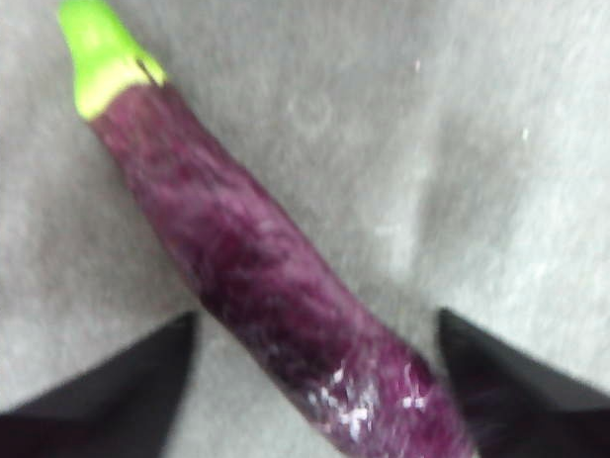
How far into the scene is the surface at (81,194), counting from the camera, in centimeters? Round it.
13 cm
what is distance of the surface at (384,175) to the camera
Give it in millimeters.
157 mm
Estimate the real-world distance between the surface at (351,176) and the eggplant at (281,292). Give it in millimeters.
57 mm
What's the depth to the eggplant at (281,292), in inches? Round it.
5 in
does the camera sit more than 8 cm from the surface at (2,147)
yes
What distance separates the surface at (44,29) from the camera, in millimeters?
129 mm
